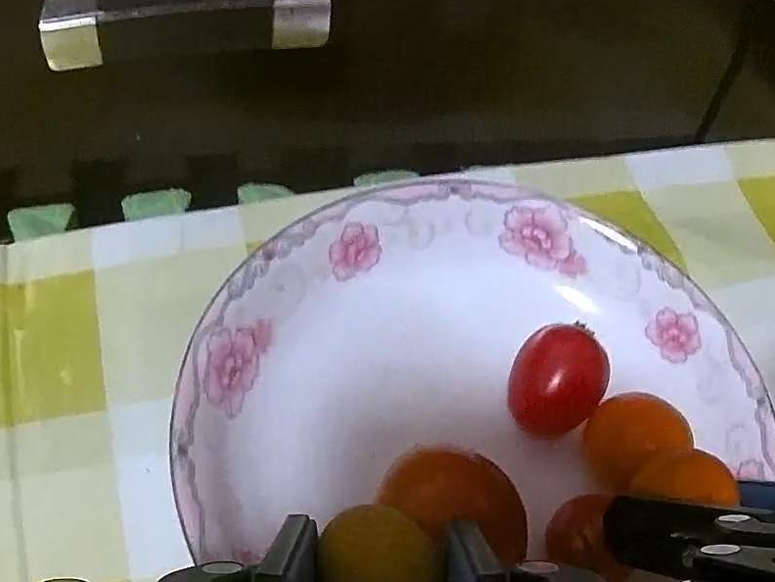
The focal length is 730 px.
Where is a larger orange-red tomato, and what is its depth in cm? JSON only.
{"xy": [455, 495], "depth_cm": 17.3}
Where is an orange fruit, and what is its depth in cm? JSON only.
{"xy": [638, 436], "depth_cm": 20.5}
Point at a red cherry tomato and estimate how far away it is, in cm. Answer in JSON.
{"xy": [558, 379], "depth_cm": 21.6}
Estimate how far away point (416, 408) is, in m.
0.23
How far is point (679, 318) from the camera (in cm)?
24.0
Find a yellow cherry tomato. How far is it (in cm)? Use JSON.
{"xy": [379, 568], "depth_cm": 13.9}
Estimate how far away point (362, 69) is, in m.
0.25
